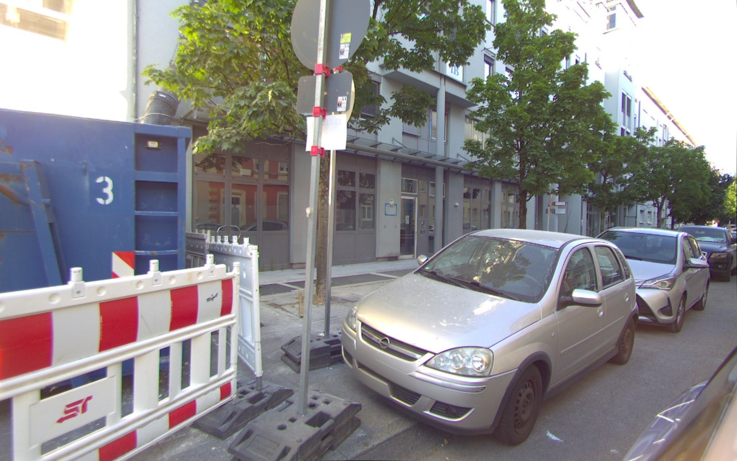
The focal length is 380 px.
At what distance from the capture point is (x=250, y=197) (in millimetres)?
20422

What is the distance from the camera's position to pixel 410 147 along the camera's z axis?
46.7 feet

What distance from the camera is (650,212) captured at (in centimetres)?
4058

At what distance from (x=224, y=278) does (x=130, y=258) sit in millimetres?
6161

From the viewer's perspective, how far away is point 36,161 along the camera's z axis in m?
2.60

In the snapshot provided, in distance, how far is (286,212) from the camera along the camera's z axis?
10740 mm

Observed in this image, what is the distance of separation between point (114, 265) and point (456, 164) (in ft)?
41.5

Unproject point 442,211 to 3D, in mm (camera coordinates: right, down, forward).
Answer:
(2920, -540, 14174)

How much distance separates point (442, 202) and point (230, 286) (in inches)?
356

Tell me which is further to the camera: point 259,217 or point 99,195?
point 259,217

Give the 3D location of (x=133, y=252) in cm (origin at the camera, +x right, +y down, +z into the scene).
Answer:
(-177, 19, 294)

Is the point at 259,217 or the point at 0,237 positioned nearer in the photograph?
the point at 0,237

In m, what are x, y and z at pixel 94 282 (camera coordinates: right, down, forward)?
(-2.02, 0.41, 2.86)

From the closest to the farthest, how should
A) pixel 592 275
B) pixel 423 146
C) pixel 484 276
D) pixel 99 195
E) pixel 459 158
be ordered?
1. pixel 99 195
2. pixel 592 275
3. pixel 484 276
4. pixel 423 146
5. pixel 459 158

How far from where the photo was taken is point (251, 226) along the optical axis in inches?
395

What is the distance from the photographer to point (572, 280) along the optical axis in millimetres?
4460

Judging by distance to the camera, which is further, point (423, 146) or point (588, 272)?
point (423, 146)

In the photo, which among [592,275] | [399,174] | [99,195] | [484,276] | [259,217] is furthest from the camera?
[399,174]

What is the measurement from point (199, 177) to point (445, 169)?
9949 millimetres

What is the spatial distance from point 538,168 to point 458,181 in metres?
6.52

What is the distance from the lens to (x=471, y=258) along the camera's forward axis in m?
3.79

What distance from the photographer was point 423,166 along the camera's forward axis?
582 inches

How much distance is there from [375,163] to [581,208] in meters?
20.7
